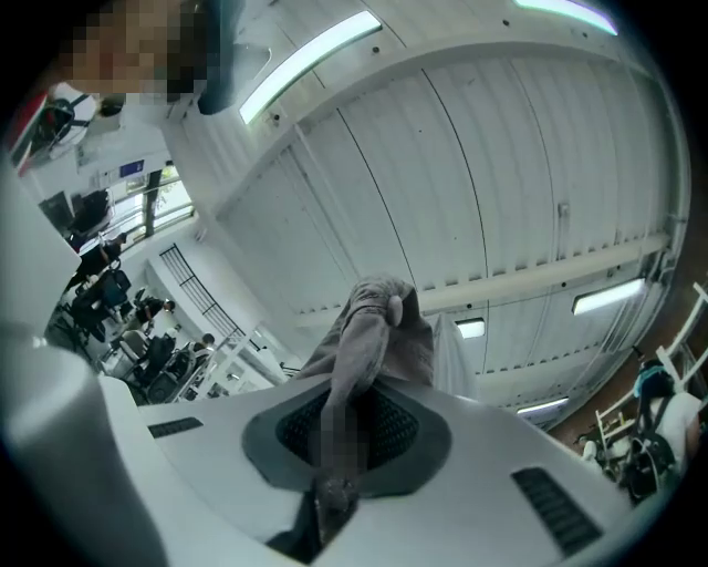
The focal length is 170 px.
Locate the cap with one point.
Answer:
[371,331]

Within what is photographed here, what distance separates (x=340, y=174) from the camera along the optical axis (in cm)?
123.6

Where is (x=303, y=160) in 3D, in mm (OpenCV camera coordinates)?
(-446, -1073, 1234)

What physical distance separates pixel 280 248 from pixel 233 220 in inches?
31.65

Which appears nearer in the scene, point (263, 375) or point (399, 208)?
point (399, 208)

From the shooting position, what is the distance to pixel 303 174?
51.63 inches

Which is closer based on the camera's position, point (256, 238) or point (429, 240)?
point (429, 240)

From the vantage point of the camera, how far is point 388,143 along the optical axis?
100.4 cm

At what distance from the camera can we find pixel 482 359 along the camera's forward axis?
1.92 m

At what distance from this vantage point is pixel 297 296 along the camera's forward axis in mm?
2265

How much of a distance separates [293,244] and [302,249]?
12.4 cm

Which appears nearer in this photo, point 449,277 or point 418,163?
point 418,163

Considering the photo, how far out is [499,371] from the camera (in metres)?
1.97

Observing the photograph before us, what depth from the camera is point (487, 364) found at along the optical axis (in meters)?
1.96

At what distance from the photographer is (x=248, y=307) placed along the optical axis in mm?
6955

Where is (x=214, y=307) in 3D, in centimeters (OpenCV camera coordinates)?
(-612.4, 106.8, 597.6)

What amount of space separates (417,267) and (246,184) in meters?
1.96

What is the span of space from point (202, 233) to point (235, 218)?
7.17 meters
